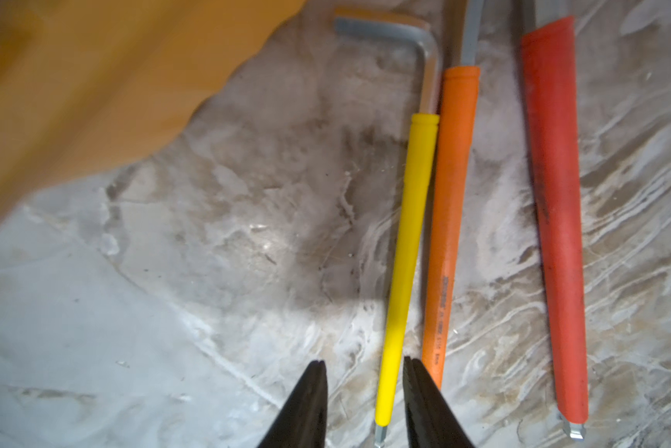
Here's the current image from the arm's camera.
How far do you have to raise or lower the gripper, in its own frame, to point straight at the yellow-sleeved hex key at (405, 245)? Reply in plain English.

In the tool frame, the vertical correction needed to align with the yellow-sleeved hex key at (405, 245) is 35mm up.

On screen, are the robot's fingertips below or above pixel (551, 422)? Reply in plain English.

In the photo, the robot's fingertips are above pixel (551, 422).

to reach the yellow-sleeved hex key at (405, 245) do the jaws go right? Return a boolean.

true

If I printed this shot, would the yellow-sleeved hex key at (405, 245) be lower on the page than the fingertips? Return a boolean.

False.

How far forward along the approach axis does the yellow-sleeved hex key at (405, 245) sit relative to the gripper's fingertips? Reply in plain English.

The approach-axis offset between the TCP and the yellow-sleeved hex key at (405, 245) is 25mm.

